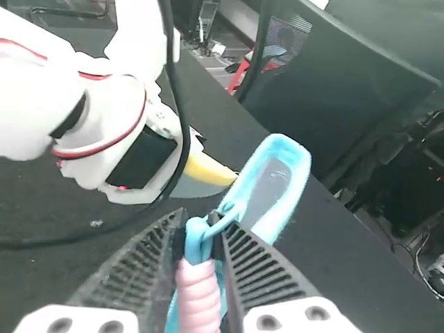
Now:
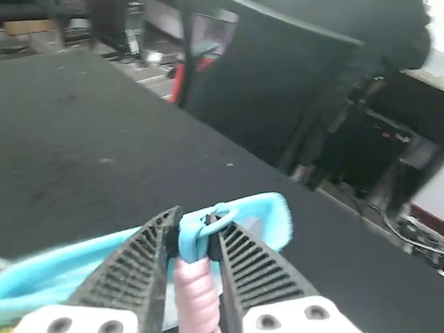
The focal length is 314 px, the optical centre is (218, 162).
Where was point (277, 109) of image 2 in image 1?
[333, 126]
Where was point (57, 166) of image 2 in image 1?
hidden
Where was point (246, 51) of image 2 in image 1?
[316, 63]
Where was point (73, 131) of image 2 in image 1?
hidden
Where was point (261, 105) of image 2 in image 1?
[318, 118]
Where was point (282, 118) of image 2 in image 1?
[335, 135]
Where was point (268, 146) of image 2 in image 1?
[313, 159]
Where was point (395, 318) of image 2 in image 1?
out of view
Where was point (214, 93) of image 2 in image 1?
[273, 96]
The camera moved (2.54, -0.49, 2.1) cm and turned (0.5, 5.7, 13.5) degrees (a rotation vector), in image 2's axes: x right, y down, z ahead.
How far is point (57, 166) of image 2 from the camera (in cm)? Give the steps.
Same point in image 1: hidden, so can't triangulate
Depth by eye ≈ 42.1 cm
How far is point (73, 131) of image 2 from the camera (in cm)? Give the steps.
Same point in image 1: hidden, so can't triangulate
Depth by eye ≈ 47.8 cm
